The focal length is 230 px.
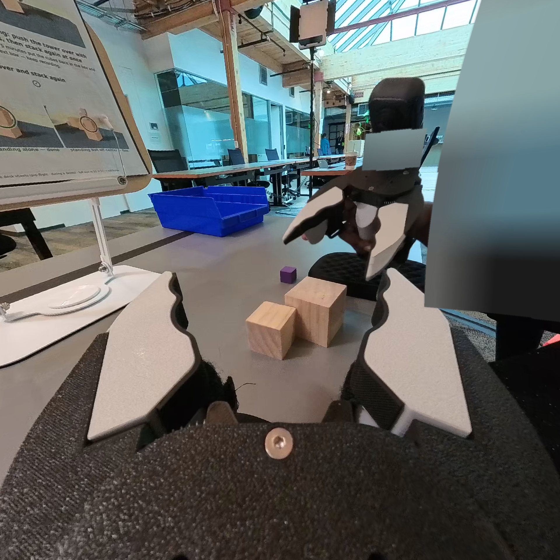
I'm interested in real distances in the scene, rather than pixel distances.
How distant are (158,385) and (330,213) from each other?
248mm

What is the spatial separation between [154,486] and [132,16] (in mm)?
6646

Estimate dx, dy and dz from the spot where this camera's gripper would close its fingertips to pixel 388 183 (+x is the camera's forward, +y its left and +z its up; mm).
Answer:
(110, -117, 96)

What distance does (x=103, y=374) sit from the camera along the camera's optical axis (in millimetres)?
69

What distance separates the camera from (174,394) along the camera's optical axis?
64 millimetres

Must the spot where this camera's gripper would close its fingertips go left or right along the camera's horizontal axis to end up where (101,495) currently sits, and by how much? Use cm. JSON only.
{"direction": "left", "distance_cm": 3.2}

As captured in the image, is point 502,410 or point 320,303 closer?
point 502,410

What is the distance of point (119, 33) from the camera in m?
4.02

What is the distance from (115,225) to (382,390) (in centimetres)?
471.8

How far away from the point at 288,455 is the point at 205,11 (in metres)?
5.79

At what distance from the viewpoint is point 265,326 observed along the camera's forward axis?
0.730 ft

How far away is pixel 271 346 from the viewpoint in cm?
23.1

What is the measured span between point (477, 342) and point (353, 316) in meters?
1.29

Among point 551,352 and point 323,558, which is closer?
point 323,558

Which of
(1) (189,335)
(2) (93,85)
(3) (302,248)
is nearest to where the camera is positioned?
(1) (189,335)

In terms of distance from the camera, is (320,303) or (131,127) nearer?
(320,303)

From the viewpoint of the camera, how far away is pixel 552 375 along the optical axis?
0.664 ft

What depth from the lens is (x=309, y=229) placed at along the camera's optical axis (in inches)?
10.93

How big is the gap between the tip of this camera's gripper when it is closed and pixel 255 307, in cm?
18.5

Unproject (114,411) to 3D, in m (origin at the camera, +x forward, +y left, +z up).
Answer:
(0.060, 0.042, -0.034)

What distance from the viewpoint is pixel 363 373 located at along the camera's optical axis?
0.07 m

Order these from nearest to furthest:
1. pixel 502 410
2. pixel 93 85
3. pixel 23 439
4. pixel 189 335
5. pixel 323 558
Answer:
pixel 323 558 < pixel 502 410 < pixel 189 335 < pixel 23 439 < pixel 93 85

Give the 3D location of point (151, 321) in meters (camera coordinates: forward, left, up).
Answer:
(0.088, 0.048, -0.016)

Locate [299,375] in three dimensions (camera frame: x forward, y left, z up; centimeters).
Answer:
(21.7, -1.8, -8.8)

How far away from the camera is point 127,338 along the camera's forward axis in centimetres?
8.1

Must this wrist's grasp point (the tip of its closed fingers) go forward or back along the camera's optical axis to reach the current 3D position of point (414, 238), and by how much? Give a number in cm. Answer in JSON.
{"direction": "forward", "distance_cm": 14.6}

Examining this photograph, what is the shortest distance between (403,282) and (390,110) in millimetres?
187
